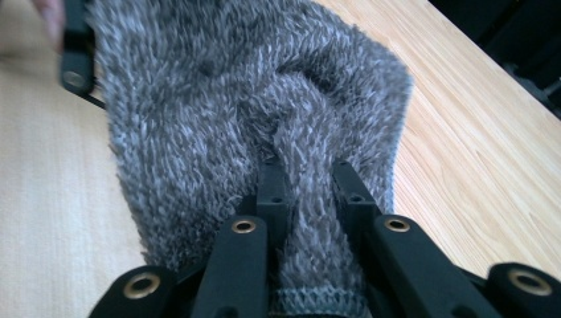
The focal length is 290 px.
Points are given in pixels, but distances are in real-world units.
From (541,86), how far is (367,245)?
2222 millimetres

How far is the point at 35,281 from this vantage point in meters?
0.161

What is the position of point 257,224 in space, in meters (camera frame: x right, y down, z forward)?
(-0.005, 0.016, 0.069)

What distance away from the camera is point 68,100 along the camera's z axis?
22.9 cm

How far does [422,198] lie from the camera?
257mm

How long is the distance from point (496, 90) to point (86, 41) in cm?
46.8

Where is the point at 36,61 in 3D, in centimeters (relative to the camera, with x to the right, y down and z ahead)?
(-20.7, -8.2, 24.3)

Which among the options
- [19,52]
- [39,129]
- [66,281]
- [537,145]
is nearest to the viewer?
[66,281]

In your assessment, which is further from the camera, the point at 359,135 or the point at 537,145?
the point at 537,145

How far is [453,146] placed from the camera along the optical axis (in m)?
0.305

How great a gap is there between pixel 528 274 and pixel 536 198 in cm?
31.8

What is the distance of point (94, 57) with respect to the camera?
90mm

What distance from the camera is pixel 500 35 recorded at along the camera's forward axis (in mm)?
1264

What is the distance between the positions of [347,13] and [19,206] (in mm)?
423

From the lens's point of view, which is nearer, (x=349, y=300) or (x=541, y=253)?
(x=349, y=300)

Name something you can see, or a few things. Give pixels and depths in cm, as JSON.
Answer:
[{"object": "grey cloth", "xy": [265, 113], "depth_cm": 10.8}]

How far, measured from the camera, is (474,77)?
1.290 feet

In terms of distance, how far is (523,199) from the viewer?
0.938 ft
